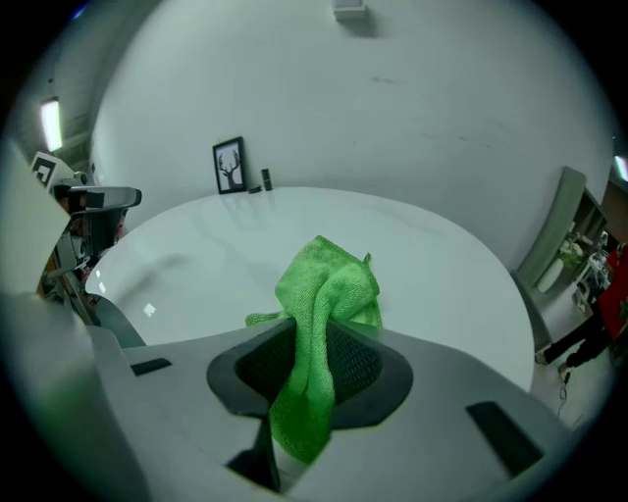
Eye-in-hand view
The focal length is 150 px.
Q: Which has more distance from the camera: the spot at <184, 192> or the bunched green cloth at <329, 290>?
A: The spot at <184, 192>.
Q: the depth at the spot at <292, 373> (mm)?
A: 93 mm.
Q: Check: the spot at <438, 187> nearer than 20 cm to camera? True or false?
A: False.
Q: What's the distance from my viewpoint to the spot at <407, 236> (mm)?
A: 218 mm.
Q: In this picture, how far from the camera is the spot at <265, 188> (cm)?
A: 47.2 cm.
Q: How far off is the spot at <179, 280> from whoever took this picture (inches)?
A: 7.2 in.
